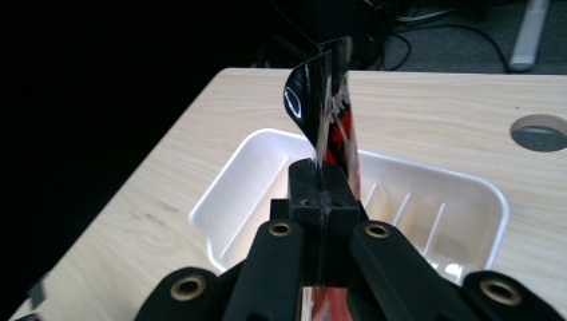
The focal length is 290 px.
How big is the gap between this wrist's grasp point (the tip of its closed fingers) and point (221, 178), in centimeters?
19.7

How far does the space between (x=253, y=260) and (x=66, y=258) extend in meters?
0.546

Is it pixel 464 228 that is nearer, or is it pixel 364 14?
pixel 464 228

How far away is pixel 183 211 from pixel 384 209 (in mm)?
281

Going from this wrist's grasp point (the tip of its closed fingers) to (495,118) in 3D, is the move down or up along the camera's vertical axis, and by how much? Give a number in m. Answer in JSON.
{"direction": "up", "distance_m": 0.052}

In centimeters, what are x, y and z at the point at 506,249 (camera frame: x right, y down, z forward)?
(18.9, 7.5, 24.4)

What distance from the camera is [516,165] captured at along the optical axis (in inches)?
10.98

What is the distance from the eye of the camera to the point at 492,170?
0.285 m

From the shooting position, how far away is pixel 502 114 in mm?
315

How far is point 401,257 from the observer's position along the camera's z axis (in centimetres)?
6.1

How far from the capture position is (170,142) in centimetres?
54.4

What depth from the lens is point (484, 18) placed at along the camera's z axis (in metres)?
1.253

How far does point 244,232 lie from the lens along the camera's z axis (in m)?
0.284

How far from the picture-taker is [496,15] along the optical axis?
4.049ft

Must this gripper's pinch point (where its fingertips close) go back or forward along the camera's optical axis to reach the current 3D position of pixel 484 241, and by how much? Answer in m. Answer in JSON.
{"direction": "forward", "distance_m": 0.111}

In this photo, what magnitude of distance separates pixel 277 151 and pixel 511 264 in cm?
23.2

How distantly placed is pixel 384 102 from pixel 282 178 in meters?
0.188

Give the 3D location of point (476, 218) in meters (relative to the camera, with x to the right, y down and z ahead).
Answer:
(0.146, 0.044, 0.218)

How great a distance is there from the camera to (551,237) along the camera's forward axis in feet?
0.774

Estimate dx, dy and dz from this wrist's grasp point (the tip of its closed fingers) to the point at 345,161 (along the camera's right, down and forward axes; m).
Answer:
(0.017, -0.006, 0.006)

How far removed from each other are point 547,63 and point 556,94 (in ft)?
3.240

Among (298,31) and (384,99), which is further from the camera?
(298,31)

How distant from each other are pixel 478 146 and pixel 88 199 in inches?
28.35

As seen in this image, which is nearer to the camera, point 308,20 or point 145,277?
point 145,277

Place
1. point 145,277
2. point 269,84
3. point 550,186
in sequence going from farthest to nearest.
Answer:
point 269,84 → point 145,277 → point 550,186

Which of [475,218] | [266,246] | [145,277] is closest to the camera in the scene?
[266,246]

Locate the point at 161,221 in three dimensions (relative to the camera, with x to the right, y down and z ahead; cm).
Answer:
(-18.0, 9.0, 42.8)
